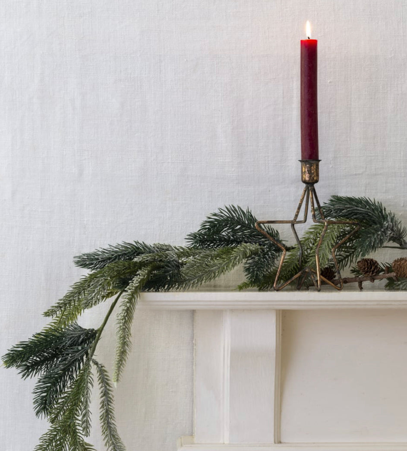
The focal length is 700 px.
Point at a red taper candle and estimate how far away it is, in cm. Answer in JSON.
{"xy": [308, 98], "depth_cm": 89.1}
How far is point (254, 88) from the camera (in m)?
1.032
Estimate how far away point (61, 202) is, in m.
1.034
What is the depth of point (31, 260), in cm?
103.1
